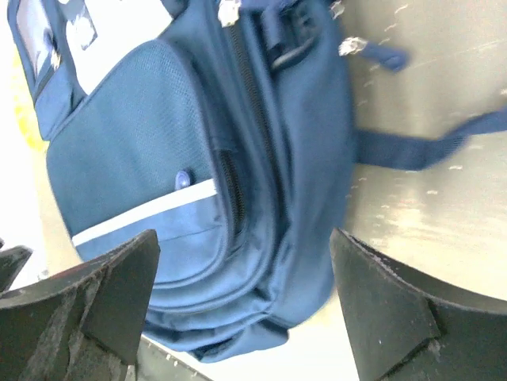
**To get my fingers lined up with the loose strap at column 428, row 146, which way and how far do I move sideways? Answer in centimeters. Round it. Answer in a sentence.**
Laterally, the loose strap at column 428, row 146 lies away from the gripper tips by 11 centimeters to the right.

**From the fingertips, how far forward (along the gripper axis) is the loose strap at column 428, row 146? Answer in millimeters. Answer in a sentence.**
Projected onto the approach axis, the distance from the fingertips to the loose strap at column 428, row 146 comes to 68 millimeters.

